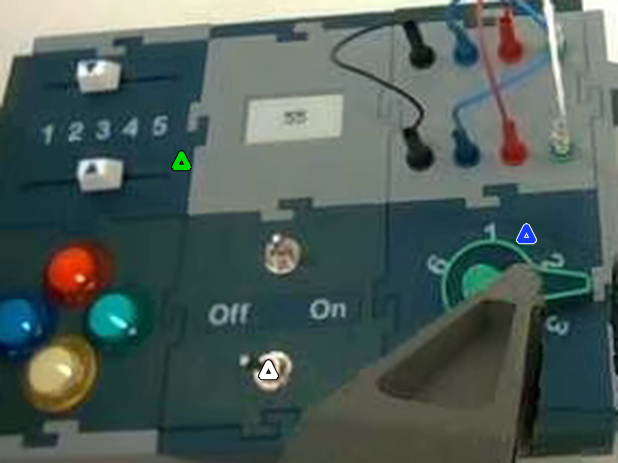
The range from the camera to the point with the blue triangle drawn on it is 42 centimeters.
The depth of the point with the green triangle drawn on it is 48 centimeters.
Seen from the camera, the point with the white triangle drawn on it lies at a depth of 43 centimeters.
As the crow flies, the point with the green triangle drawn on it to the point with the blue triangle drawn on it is 18 centimeters.
